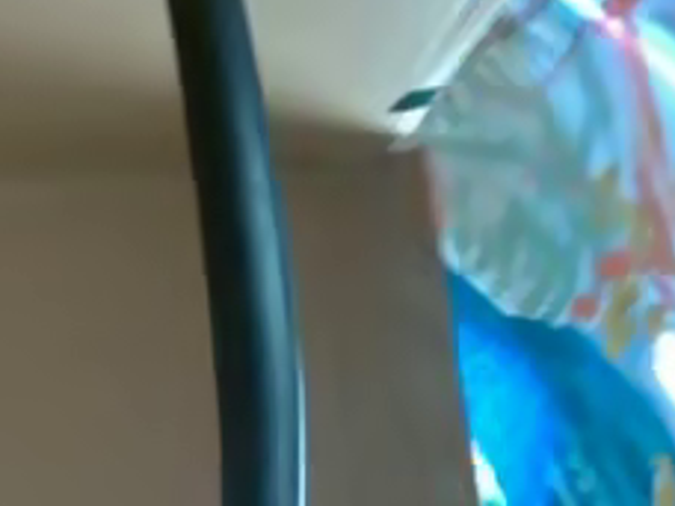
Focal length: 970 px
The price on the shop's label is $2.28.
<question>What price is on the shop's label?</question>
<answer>$2.28</answer>
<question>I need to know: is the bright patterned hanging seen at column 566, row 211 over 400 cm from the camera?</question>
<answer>no</answer>
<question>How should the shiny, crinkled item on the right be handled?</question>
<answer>Gently, without pulling or tearing it.</answer>
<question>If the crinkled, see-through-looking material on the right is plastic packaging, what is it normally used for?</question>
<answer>Wrapping or holding items.</answer>
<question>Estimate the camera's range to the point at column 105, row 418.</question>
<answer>Roughly 96 cm.</answer>
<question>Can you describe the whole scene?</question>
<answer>This is a blurry close-up with a long, dark, curved tube-like object running from top to bottom on the left. Behind it are plain beige and brown surfaces. On the right is a shiny, colourful patterned material with bright blue below and touches of red and yellow.</answer>
